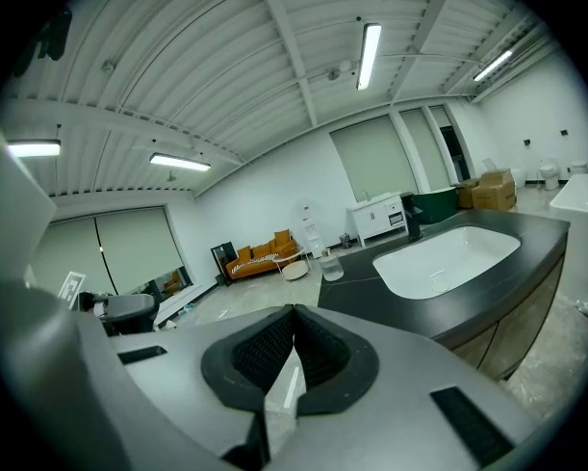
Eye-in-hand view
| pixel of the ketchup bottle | Not visible. |
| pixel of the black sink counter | (364, 296) |
